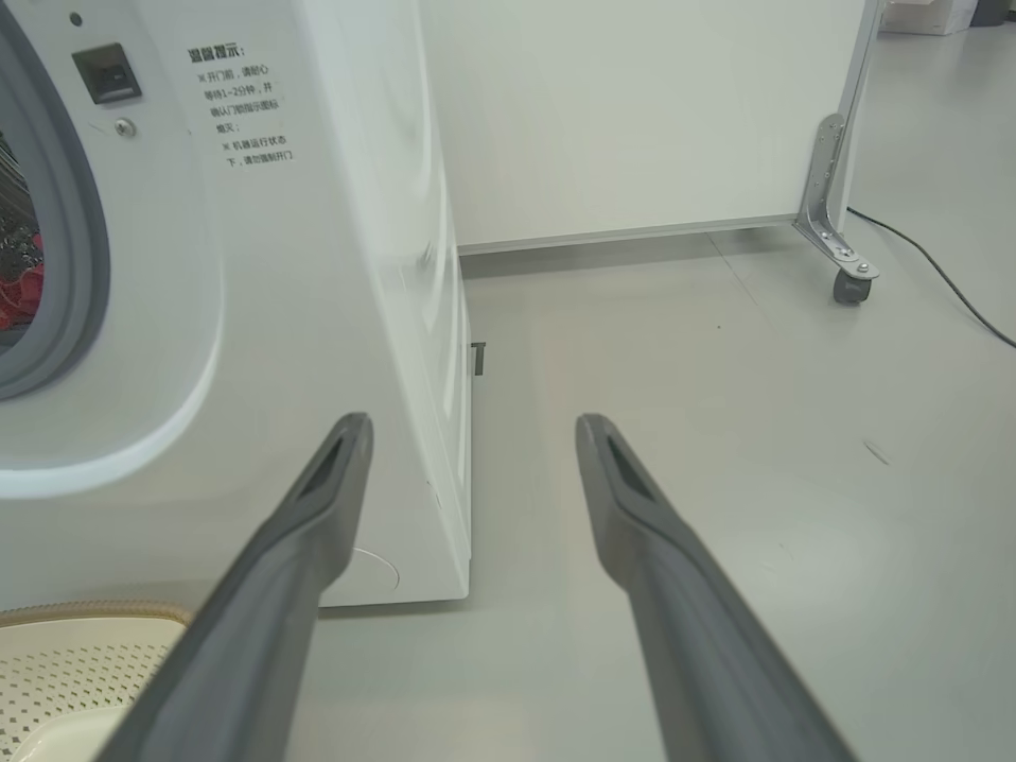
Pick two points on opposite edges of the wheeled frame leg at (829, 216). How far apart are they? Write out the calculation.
True size: about 24.2 cm
Edge pixels: (814, 146), (849, 304)
Size in pixels = sqrt((849 - 814)^2 + (304 - 146)^2) = 162 px
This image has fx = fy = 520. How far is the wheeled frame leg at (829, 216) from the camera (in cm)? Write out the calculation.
Depth = focal length * true size / size in pixels = 520 * 24.2 / 162 = 77.7 cm
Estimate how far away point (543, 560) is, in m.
0.506
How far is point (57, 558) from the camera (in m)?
0.417
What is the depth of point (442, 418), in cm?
40.9
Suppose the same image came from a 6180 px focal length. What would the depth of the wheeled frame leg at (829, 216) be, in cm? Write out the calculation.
Depth = focal length * true size / size in pixels = 6180 * 24.2 / 162 = 923.2 cm
